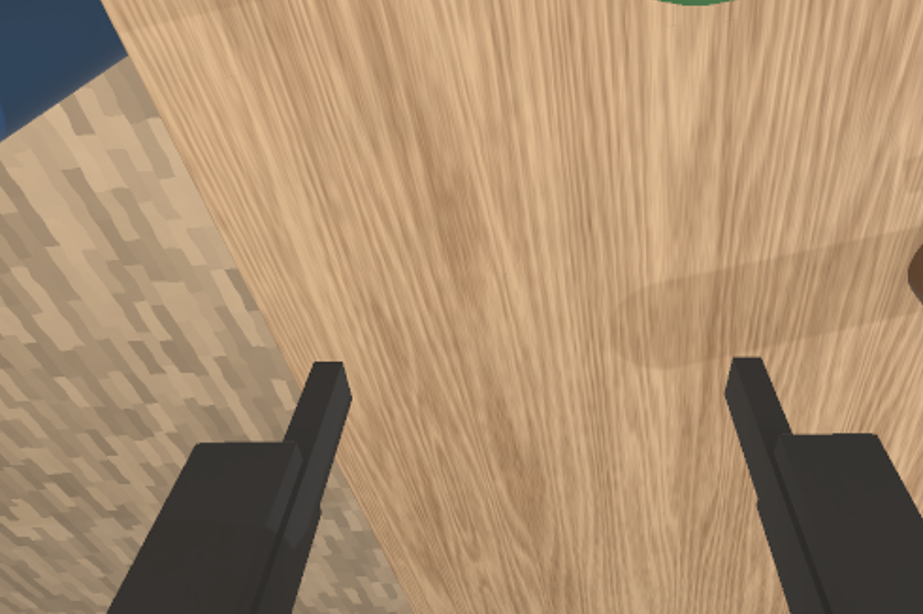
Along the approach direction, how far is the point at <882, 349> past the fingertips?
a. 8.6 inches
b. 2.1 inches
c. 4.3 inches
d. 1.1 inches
a
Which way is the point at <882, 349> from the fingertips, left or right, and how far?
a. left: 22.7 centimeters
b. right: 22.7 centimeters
b
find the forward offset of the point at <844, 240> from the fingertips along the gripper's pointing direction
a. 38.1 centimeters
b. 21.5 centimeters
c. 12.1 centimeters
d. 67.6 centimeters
b
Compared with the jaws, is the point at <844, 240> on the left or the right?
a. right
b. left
a
